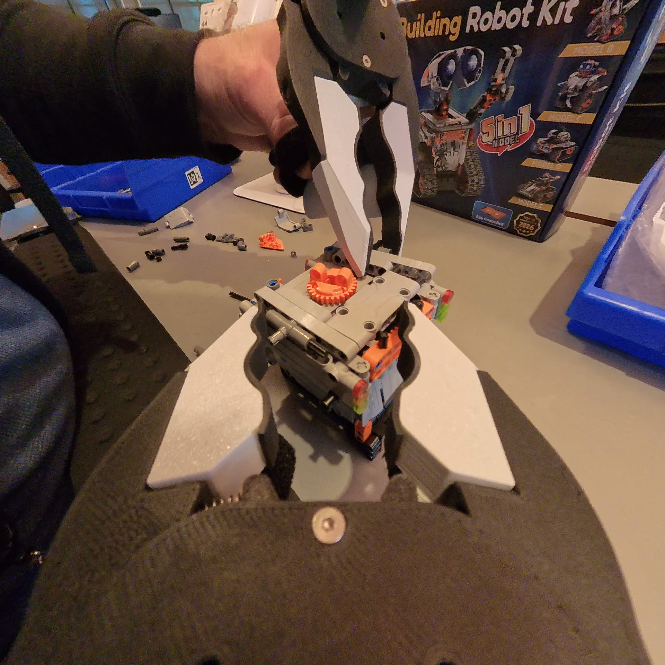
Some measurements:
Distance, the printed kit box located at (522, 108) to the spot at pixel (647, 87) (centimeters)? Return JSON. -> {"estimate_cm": 107.6}
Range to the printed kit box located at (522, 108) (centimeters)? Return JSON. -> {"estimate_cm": 29.8}
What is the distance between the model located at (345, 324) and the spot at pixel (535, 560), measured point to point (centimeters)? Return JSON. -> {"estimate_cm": 10.3}
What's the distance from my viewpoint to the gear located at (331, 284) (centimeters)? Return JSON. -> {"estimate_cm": 15.9}
